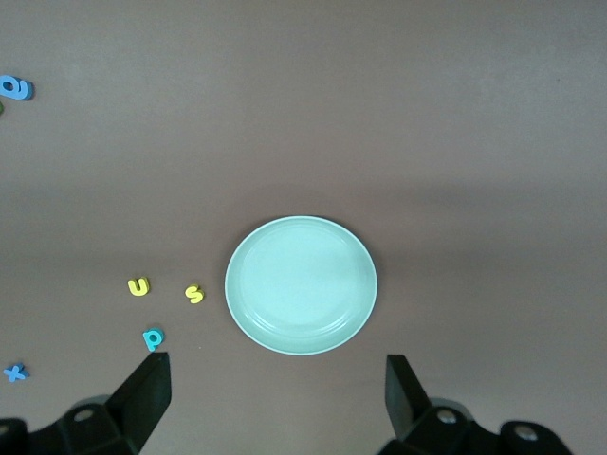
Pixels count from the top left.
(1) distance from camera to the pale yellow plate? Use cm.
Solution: Pale yellow plate not visible
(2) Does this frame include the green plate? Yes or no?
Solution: Yes
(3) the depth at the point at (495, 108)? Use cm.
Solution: 43.5
